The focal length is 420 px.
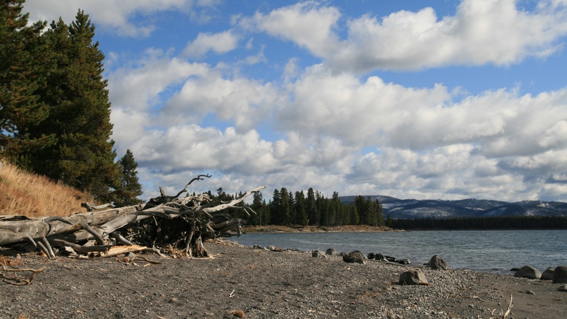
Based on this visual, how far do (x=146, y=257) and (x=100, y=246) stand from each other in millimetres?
1452

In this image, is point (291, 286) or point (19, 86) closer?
point (291, 286)

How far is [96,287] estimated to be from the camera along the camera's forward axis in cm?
724

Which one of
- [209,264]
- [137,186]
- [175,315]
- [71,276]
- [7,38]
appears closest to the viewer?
[175,315]

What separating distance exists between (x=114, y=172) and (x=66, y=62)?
6822 millimetres

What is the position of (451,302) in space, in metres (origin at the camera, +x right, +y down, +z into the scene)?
(3.86, 3.29, 9.58)

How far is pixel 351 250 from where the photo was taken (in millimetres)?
36531

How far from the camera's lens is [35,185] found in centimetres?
1656

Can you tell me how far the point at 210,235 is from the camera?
14.0 metres

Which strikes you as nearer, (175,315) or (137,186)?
(175,315)

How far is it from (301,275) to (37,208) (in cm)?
890

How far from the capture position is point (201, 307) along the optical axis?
7.03 meters

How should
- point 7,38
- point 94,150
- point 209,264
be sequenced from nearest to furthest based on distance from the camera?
point 209,264 < point 7,38 < point 94,150

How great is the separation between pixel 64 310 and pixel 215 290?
3121 mm

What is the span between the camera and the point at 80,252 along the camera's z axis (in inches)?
400

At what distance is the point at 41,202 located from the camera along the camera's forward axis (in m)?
14.0

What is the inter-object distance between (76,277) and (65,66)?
20.5 metres

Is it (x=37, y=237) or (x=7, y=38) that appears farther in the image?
(x=7, y=38)

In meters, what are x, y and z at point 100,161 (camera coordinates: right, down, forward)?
(-10.66, 0.13, 24.28)

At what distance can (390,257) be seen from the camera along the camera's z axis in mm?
26219

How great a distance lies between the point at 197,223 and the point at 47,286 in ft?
22.0

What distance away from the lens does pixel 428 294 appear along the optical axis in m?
10.2

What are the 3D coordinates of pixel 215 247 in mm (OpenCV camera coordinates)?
(-2931, 3791, 18047)
